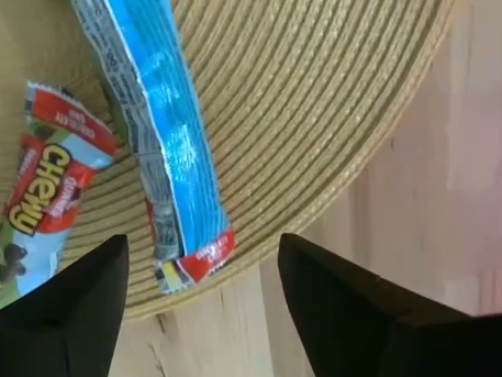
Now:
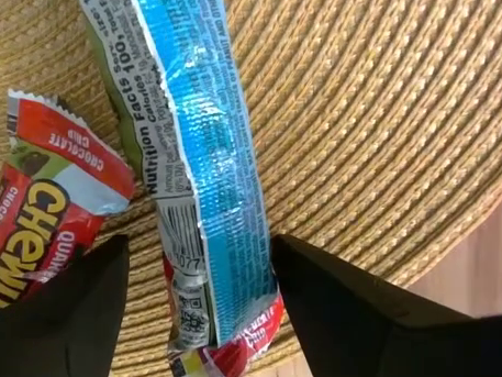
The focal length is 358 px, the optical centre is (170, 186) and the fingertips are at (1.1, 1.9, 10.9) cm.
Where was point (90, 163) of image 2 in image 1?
[85, 133]
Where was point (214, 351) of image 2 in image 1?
[184, 261]
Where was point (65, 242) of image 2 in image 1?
[69, 185]
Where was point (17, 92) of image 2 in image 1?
[33, 84]
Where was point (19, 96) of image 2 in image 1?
[34, 86]
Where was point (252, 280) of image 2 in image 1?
[206, 210]
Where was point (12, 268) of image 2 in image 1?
[33, 204]
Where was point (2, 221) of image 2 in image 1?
[25, 172]
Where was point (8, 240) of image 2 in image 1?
[29, 184]
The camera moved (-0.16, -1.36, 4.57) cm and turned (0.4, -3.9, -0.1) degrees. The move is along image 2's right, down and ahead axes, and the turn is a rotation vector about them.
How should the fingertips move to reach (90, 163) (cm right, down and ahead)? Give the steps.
In image 1: (85, 133)
Lens distortion: small
Without the rotation = (85, 133) rotated by (-0.4, 3.9, 0.1) degrees = (111, 136)
Disparity in y = 136 - 163 = -27 px
Pixels from centre = 136 - 186 = -50 px
Depth = (focal length × move down - pixels from centre × move ahead) / disparity = (358 × (-1.36) - (-50) × 4.57) / (-27) = (-486.88 - (-228.5)) / (-27) = -258.38 / (-27) = 9.6 cm
Right of the camera = (x - centre x) × depth / focal length = (90 - 170) × 9.6 / 358 = -2.1 cm
Down from the camera = (y - centre y) × depth / focal length = (163 - 186) × 9.6 / 358 = -0.6 cm
From the fingertips = (right, down, depth) - fingertips = (-2.1, -0.6, 9.6) - (1.1, 1.9, 10.9) = (-3.2, -2.5, -1.3) cm
Between the fingers? no
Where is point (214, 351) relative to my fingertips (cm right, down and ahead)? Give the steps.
In image 1: (184, 261)
Lens distortion: small
Without the rotation = (184, 261) rotated by (-0.4, 3.9, 0.1) degrees = (208, 264)
Disparity in y = 264 - 351 = -87 px
Pixels from centre = 264 - 186 = 78 px
Depth = (focal length × move down - pixels from centre × move ahead) / disparity = (358 × (-1.36) - 78 × 4.57) / (-87) = (-486.88 - 356.46) / (-87) = -843.34 / (-87) = 9.7 cm
Right of the camera = (x - centre x) × depth / focal length = (214 - 170) × 9.7 / 358 = 1.2 cm
Down from the camera = (y - centre y) × depth / focal length = (351 - 186) × 9.7 / 358 = 4.5 cm
From the fingertips = (right, down, depth) - fingertips = (1.2, 4.5, 9.7) - (1.1, 1.9, 10.9) = (0.1, 2.6, -1.2) cm
Between the fingers? no
